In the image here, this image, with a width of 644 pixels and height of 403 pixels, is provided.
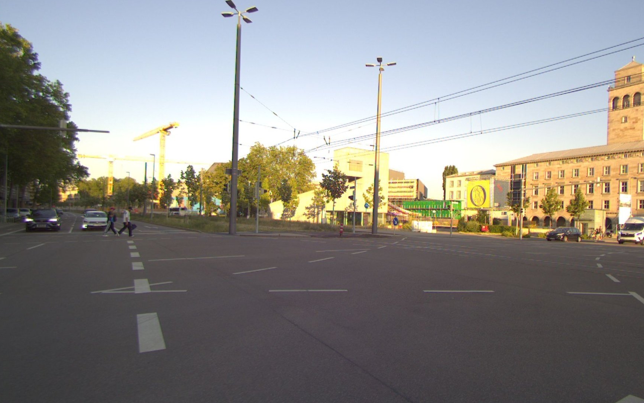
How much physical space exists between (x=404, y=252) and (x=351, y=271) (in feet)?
18.0

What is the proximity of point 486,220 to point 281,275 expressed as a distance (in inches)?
2292

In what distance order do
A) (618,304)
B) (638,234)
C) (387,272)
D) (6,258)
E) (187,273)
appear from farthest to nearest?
(638,234) > (6,258) > (387,272) > (187,273) > (618,304)

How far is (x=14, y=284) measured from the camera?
6.70m

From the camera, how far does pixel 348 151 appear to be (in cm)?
6500

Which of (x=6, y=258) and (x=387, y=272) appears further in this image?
(x=6, y=258)

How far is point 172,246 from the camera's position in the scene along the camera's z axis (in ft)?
46.9

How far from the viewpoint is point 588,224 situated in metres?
55.0

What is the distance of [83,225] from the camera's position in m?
27.7

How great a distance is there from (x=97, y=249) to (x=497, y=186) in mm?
58694

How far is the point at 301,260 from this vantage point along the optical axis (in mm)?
10913

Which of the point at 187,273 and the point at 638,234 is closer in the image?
the point at 187,273

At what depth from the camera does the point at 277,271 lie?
8.90m

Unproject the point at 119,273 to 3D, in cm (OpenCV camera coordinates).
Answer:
(-449, 154, 814)

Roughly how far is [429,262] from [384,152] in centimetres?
5977

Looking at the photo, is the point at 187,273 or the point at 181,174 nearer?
the point at 187,273

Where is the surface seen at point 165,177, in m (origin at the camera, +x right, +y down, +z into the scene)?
(-19.43, -2.82, 45.99)

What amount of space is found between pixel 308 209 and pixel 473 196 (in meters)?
32.1

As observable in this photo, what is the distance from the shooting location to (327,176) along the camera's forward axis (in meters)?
36.0

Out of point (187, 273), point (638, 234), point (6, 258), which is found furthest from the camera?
point (638, 234)

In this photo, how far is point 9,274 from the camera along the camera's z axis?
7.68 m

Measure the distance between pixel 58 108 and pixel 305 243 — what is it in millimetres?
39241

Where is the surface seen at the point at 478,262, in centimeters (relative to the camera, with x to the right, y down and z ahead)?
(491, 186, 1139)
